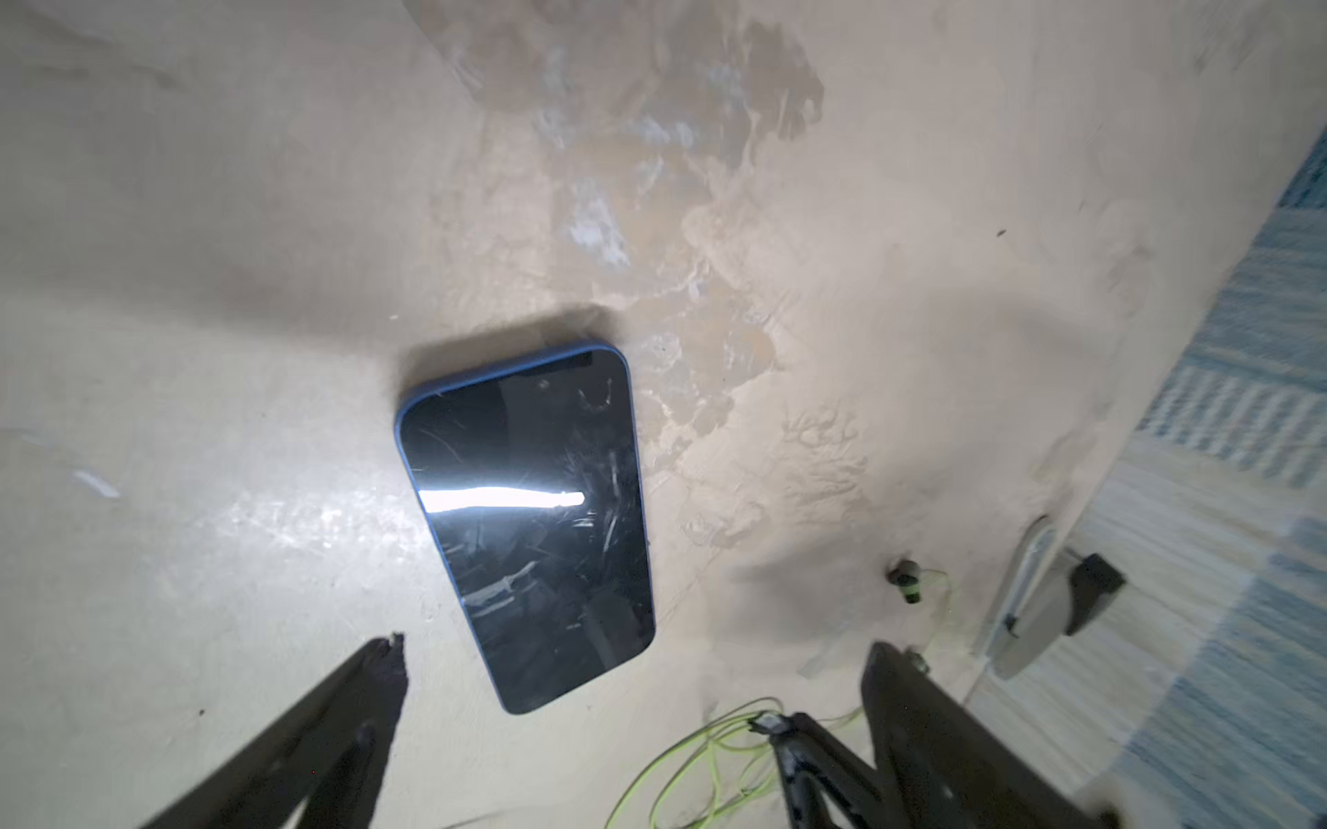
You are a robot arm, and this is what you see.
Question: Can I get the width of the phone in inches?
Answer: 2.7 inches

